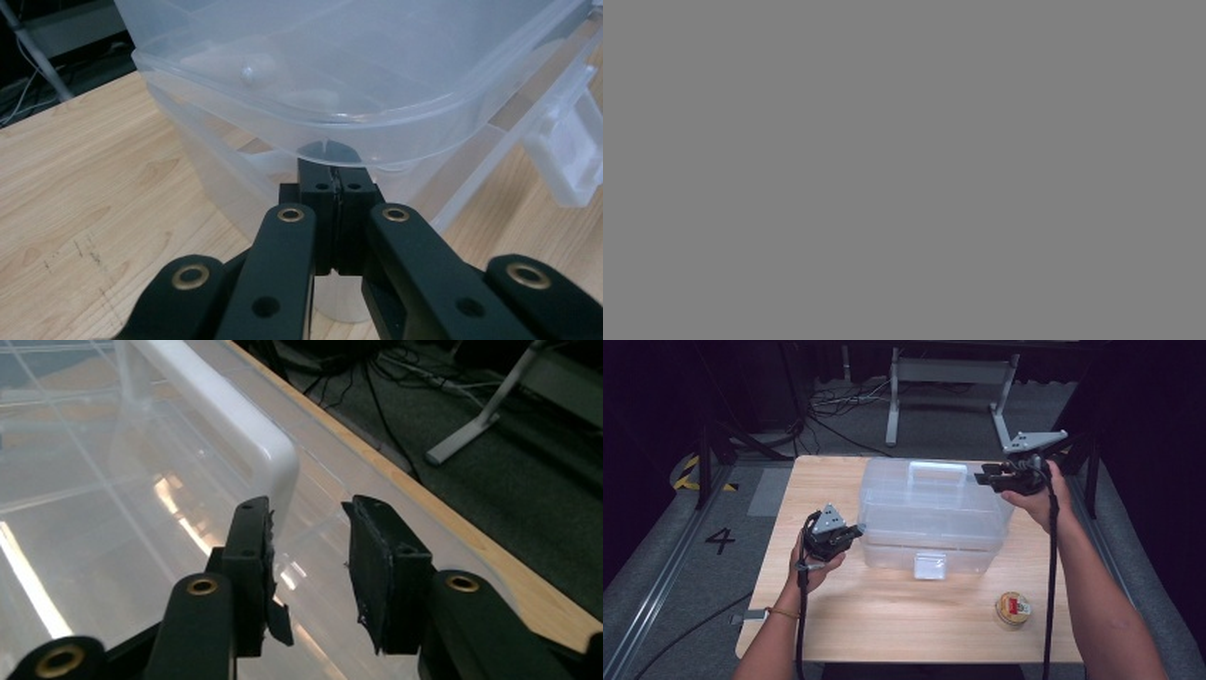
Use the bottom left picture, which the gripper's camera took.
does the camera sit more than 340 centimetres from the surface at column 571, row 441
no
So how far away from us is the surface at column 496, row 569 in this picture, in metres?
0.407 metres or so.
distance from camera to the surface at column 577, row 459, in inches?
Looks like 62.8 inches.
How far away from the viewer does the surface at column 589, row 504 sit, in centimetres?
Its depth is about 144.6 centimetres.
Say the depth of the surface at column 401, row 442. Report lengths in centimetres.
Somewhere near 148.3 centimetres.
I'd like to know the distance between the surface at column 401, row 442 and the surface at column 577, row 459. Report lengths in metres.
I get 0.776 metres.
